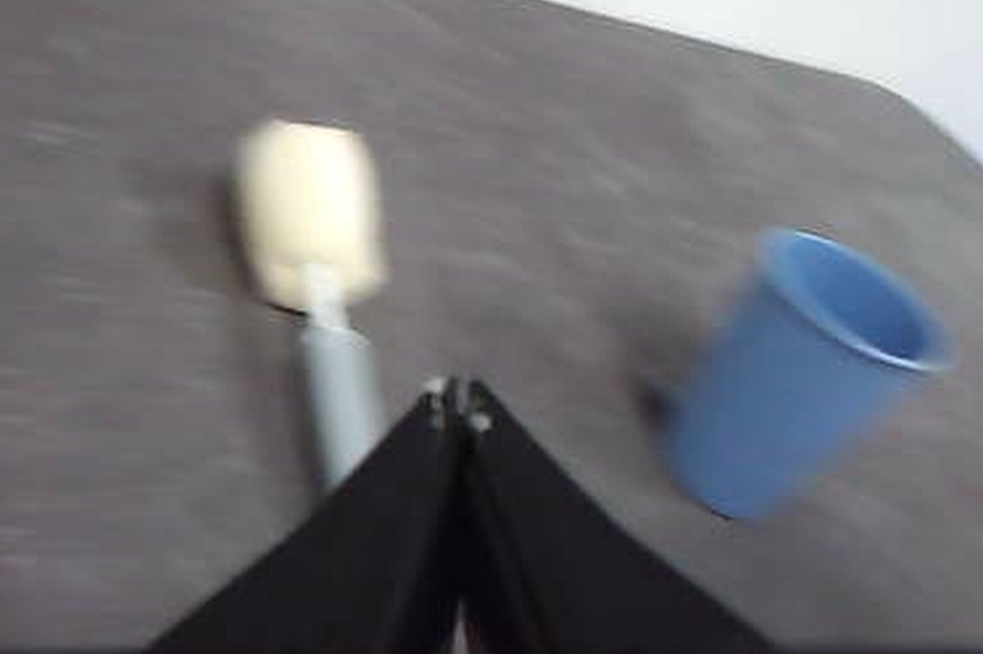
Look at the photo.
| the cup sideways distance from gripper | Right 14.2 cm |
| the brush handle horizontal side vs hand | Left |
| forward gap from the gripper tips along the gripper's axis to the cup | 29.7 cm |
